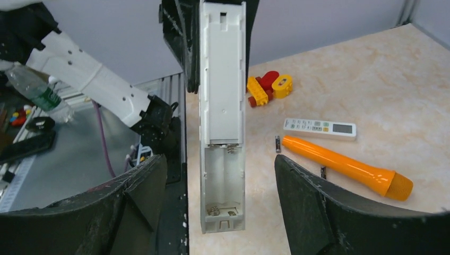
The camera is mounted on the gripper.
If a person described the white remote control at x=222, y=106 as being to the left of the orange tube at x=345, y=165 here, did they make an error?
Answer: No
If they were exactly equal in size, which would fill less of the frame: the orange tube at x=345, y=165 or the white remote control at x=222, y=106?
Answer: The orange tube
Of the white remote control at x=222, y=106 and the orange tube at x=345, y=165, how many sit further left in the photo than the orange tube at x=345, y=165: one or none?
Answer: One
